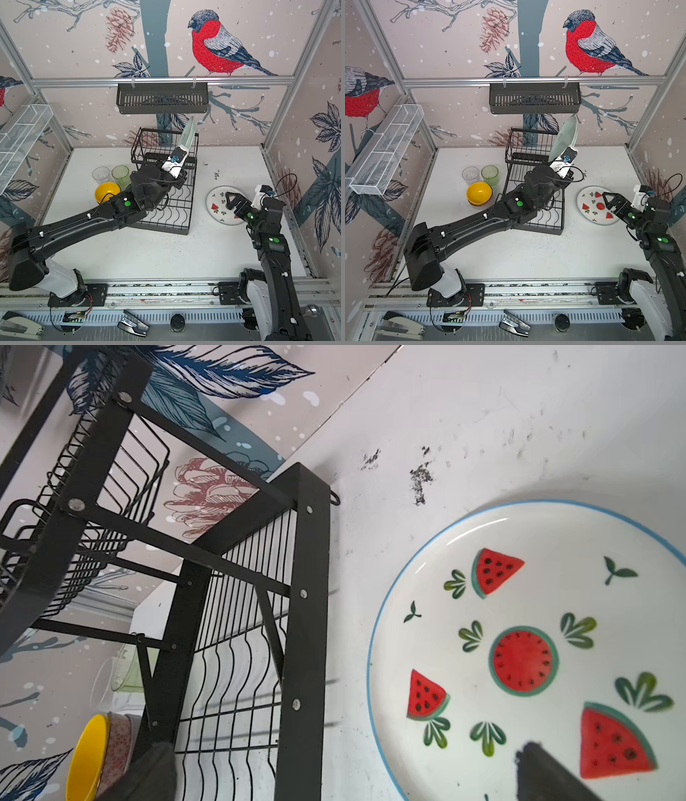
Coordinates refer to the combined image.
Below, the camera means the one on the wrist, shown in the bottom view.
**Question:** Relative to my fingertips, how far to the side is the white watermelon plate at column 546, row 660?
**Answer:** Right 4.8 in

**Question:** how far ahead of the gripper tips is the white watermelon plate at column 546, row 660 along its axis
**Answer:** 3.8 in

